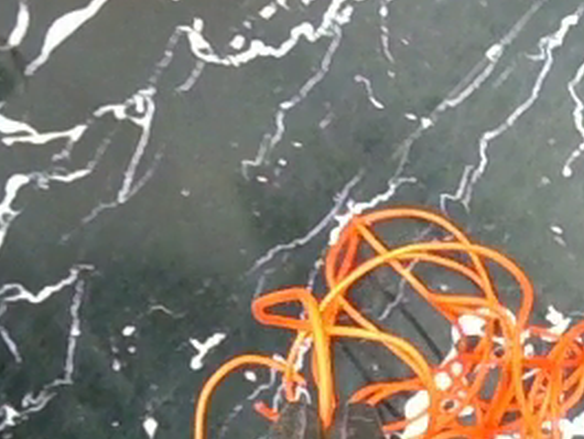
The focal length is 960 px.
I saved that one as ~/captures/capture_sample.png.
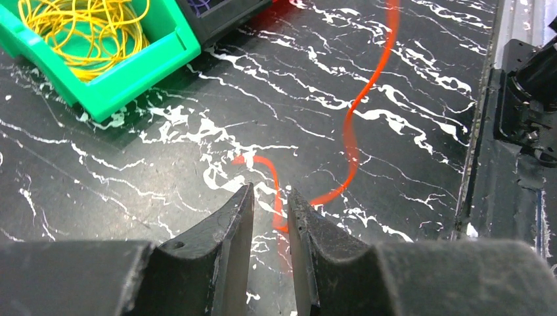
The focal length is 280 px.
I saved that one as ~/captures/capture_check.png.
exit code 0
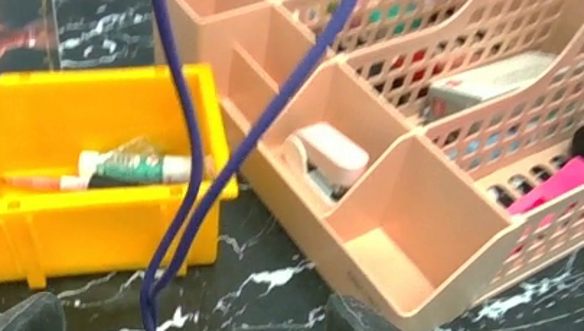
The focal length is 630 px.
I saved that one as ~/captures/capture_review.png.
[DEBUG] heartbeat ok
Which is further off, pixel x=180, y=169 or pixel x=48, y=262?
The farther one is pixel x=180, y=169.

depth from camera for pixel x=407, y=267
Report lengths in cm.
Maybe 42 centimeters.

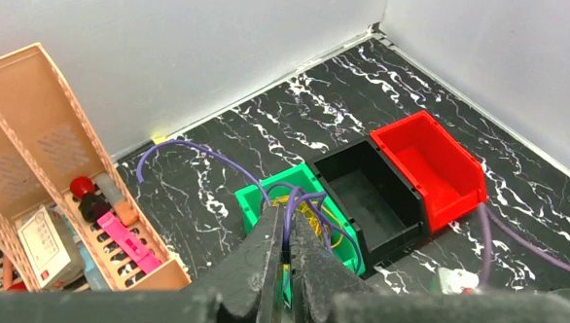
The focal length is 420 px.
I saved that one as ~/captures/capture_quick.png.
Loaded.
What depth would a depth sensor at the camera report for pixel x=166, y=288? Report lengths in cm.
57 centimeters or so.

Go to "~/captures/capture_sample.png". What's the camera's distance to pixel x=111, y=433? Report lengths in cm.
That's 34 centimeters.

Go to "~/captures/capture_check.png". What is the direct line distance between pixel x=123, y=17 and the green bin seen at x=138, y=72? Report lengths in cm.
It comes to 9 centimeters.

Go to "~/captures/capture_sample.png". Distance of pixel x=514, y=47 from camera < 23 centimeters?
No.

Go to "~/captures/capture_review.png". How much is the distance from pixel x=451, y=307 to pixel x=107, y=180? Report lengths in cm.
Roughly 23 centimeters.

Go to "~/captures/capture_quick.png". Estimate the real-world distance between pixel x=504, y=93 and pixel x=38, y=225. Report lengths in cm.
The distance is about 86 centimeters.

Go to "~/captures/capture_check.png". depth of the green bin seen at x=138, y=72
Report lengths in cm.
25 centimeters or so.

